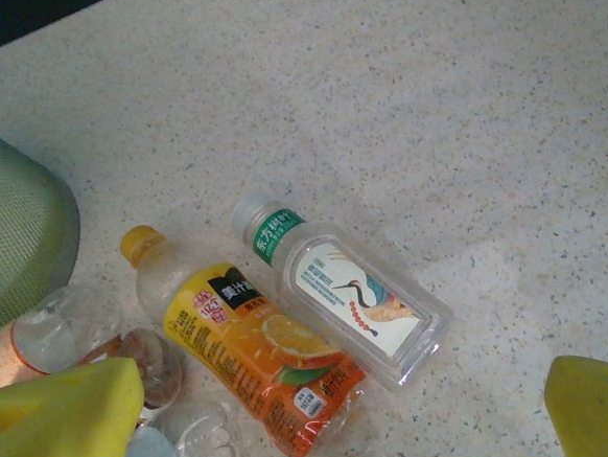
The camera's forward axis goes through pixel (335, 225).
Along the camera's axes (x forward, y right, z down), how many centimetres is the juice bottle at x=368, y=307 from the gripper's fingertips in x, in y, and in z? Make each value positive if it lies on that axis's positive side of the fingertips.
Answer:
(13.5, 1.7, 1.1)
